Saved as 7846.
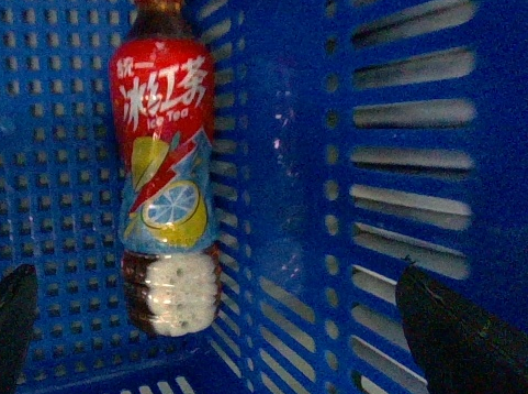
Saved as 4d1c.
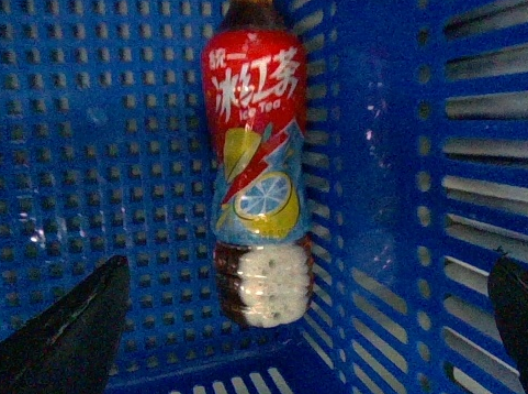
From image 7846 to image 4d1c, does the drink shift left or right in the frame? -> Right
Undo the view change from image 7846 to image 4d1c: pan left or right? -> Right
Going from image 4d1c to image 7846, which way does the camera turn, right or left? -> Right
